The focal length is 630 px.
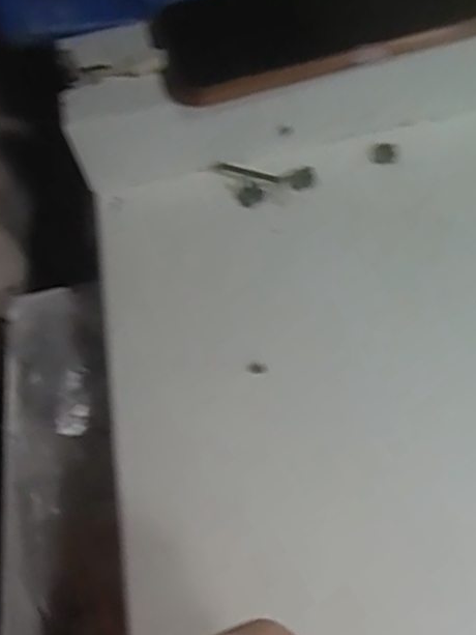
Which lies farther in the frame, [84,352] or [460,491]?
[460,491]

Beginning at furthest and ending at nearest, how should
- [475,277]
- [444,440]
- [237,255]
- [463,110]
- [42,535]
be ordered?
[444,440] → [475,277] → [237,255] → [463,110] → [42,535]

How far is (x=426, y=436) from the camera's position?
1.857 feet

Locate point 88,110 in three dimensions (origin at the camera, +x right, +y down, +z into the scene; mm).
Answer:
(-72, -100, 306)

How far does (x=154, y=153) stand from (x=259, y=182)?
2.14 inches

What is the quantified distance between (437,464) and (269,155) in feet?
1.214

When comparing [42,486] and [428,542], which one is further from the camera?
[428,542]

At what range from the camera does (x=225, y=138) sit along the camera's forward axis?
0.319 m

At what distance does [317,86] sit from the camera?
30.4 centimetres

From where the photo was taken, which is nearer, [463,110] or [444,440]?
[463,110]

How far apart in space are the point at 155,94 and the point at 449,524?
1.558ft

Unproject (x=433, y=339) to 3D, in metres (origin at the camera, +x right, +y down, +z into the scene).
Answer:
(0.168, 0.019, 0.541)

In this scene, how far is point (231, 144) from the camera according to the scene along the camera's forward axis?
0.323 metres

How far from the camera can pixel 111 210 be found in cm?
32.8

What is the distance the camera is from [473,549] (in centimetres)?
59.1

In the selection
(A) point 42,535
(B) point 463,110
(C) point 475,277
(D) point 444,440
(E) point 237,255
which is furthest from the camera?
(D) point 444,440

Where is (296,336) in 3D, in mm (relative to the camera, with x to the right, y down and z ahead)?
(48, 15, 517)

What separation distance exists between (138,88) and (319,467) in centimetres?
38.4

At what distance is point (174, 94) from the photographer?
29.4cm

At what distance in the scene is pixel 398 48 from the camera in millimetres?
290

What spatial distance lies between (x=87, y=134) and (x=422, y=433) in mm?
404

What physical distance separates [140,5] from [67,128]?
10.6 cm

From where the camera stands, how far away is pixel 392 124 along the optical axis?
0.333 m
